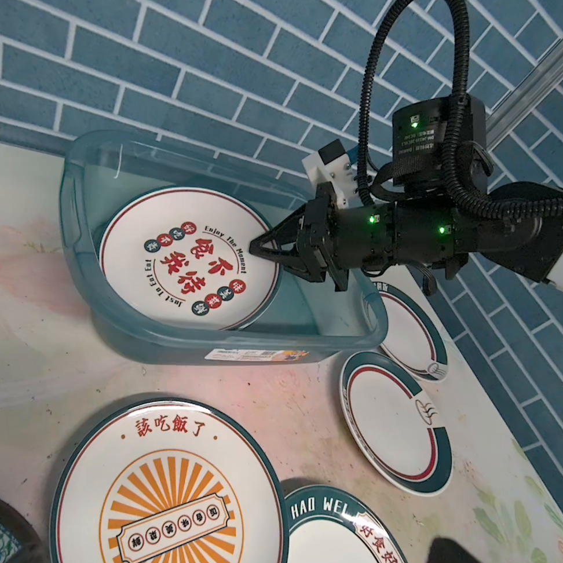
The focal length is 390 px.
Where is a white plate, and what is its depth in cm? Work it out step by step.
Position in the image: (167, 523)
Endpoints: (51, 523), (284, 523)
Apparent size = 284 - 51 = 233 px
Actual size ≈ 18.3 cm
Distance from the camera = focal length · actual size / apparent size = 390 · 18.3 / 233 = 30.6 cm
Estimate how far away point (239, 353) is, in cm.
38.2
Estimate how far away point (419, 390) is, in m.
0.559
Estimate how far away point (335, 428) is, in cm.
45.5
